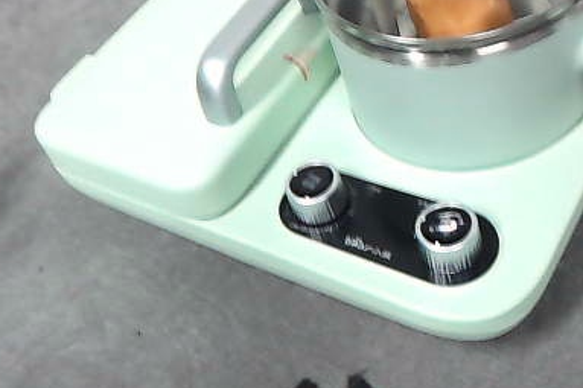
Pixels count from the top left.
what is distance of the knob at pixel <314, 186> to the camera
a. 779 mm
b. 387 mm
b
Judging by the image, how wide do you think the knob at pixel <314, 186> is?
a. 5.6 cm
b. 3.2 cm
b
